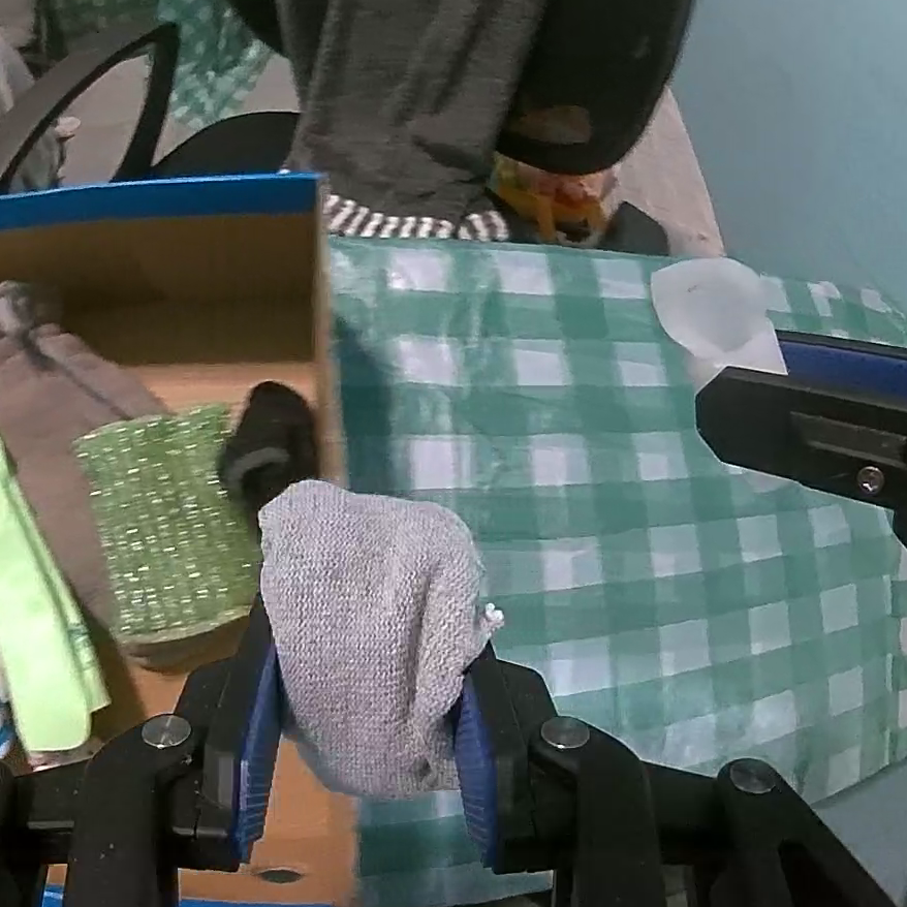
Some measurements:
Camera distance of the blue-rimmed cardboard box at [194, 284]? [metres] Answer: about 0.330 m
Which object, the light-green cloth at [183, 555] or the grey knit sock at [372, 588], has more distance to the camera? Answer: the light-green cloth
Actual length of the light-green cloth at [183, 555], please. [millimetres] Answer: about 105 mm
